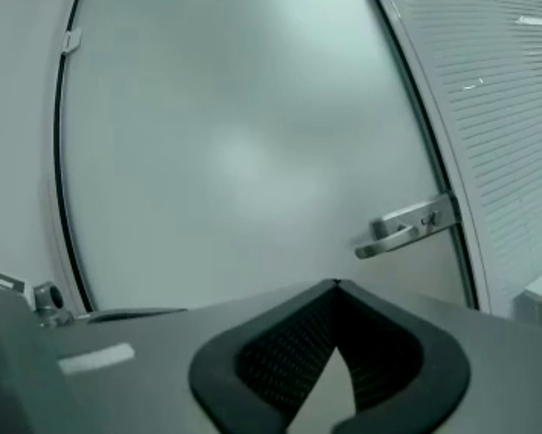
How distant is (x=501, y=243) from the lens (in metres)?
0.349

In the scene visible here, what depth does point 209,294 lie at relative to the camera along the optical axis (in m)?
0.483

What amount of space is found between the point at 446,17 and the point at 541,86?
0.346 metres

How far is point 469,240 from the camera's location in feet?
1.163

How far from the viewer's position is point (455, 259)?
0.390 meters

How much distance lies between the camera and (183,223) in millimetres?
480

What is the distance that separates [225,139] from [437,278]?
0.521m

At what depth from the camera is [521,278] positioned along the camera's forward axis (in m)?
0.344

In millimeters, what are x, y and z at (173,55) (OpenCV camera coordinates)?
(-246, -350, 458)

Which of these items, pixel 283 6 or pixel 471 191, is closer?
pixel 471 191

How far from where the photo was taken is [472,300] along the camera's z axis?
384mm

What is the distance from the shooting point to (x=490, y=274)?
355 mm

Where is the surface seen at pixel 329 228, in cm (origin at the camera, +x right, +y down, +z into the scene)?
(10.8, 2.4, 43.0)

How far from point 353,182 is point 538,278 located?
1.730ft

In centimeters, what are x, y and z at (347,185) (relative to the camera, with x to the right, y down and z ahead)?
(14.3, -5.7, 41.7)

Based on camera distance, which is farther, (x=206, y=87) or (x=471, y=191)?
(x=206, y=87)

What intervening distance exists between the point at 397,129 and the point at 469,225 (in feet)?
0.822

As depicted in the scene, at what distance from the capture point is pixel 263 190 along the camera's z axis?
446 mm

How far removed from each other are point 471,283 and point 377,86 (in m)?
0.483

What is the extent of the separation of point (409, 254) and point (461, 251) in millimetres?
126
